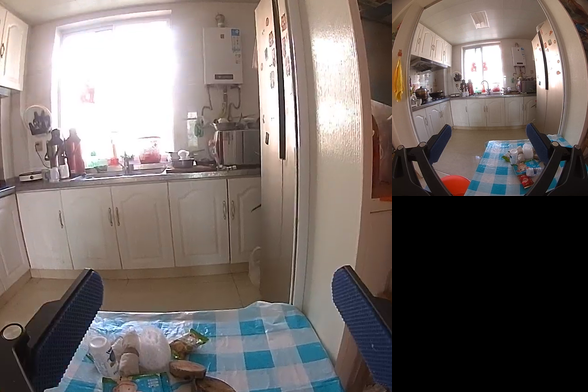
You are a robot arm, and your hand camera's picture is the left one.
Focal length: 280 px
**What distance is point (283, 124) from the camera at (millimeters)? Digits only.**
1129

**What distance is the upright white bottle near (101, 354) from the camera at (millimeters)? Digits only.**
408

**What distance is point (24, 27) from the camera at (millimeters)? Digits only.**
1956

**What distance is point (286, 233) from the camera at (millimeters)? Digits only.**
1153

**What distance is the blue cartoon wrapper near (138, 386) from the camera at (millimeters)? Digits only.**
398

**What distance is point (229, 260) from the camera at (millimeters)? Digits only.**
2035

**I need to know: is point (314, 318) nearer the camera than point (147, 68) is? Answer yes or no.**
Yes

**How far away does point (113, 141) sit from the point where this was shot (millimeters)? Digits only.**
2406

